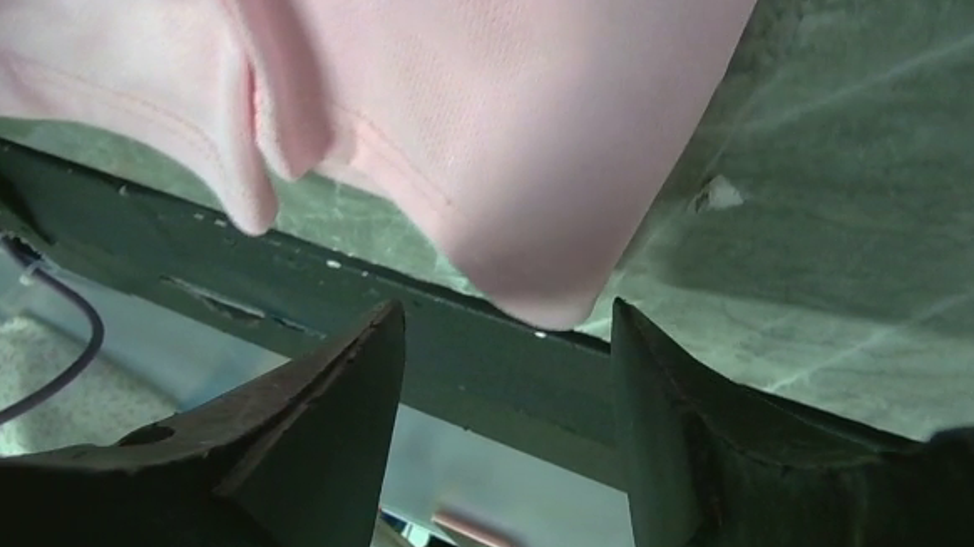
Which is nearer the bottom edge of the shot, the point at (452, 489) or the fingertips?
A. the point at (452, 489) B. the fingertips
A.
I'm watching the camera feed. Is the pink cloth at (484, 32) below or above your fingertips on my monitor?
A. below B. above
B.
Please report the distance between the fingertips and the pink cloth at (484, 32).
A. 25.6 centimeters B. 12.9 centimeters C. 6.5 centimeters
C.
